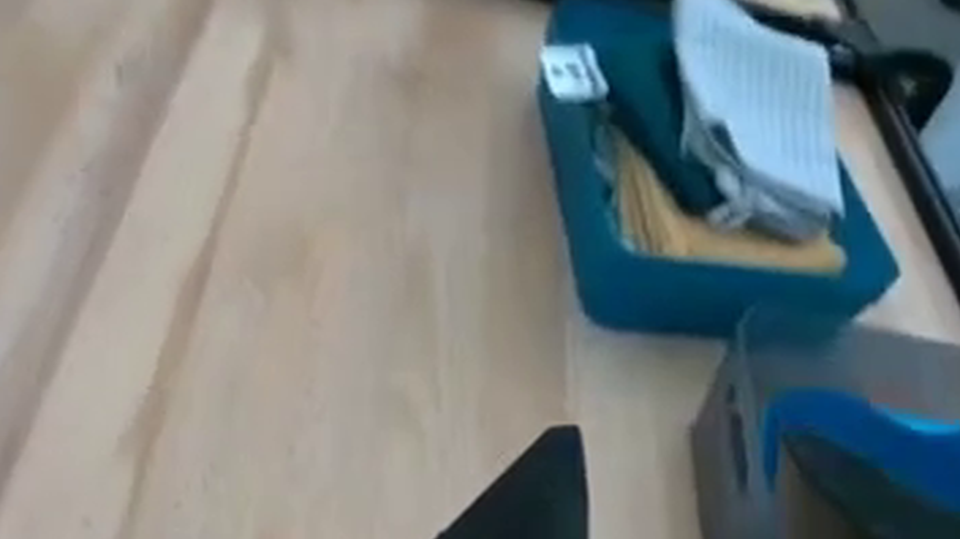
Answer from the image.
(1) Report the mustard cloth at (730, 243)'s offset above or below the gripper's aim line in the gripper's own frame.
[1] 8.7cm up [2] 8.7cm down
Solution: 2
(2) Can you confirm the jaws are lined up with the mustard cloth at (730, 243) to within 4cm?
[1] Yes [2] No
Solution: 2
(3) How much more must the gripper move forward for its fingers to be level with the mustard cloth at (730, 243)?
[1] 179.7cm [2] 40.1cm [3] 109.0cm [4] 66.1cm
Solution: 2
